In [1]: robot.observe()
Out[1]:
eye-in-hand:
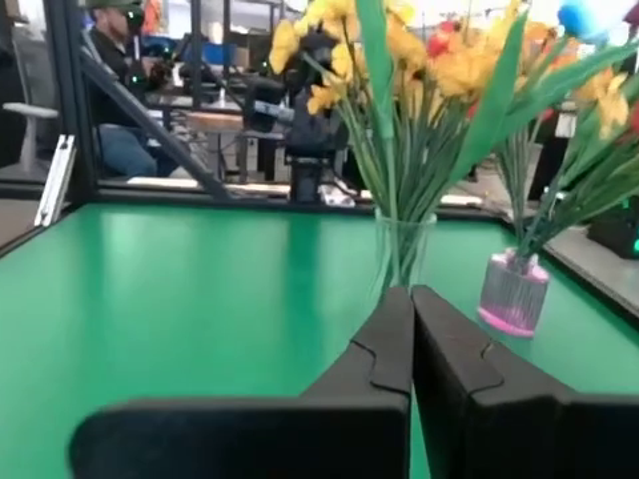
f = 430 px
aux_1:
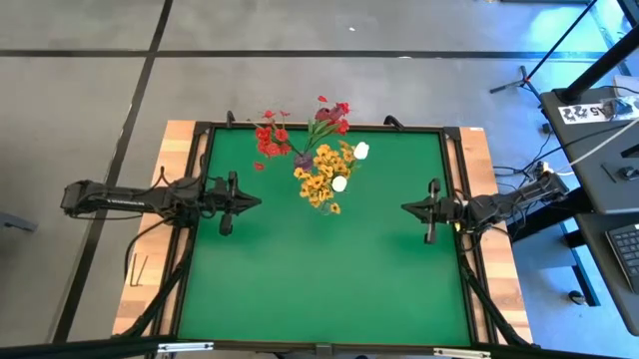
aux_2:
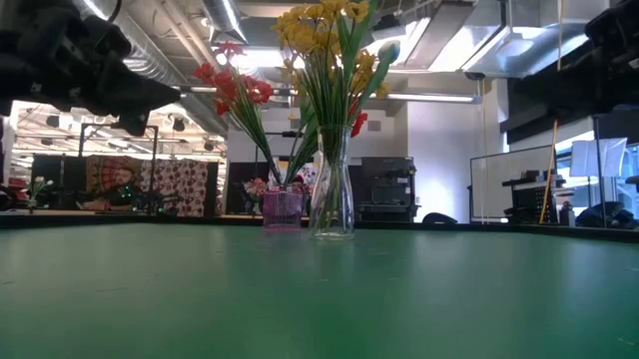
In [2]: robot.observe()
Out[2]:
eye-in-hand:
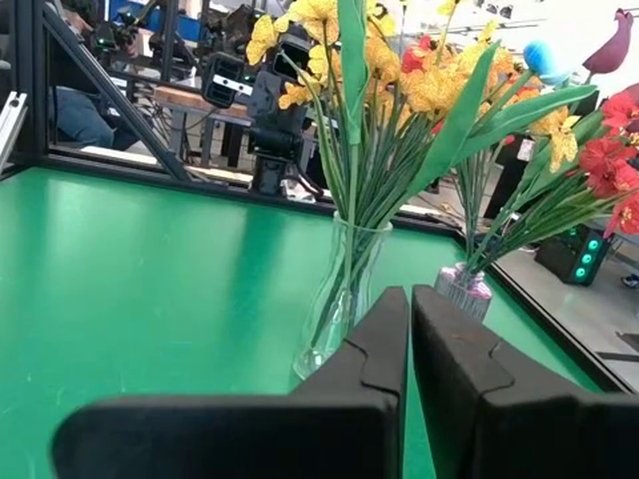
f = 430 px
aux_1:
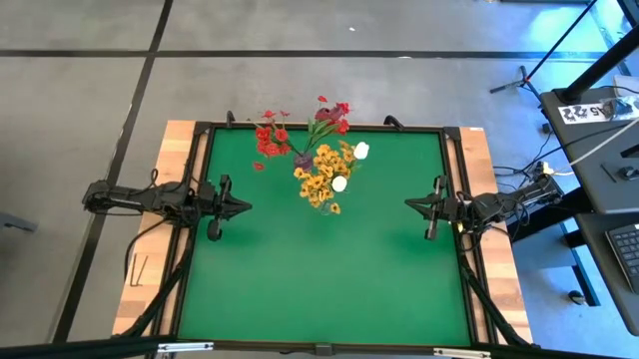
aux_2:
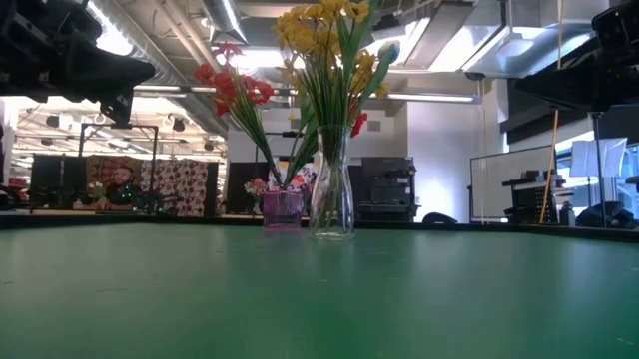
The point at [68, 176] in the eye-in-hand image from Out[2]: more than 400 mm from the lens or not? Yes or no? Yes
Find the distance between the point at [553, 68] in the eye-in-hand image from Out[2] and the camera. 209 mm
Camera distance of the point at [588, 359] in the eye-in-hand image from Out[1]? 401 mm
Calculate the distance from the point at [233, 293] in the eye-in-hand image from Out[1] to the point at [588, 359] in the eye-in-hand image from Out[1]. 372 mm
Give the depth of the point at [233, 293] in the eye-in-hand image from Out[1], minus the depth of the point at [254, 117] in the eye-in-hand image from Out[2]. -226 mm
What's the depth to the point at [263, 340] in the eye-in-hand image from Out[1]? 404 mm
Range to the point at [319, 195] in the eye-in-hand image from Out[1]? 757 mm
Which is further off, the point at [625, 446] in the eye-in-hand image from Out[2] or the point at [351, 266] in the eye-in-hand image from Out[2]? The point at [351, 266] in the eye-in-hand image from Out[2]
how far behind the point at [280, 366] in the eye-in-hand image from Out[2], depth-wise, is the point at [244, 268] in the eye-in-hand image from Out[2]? 152 mm
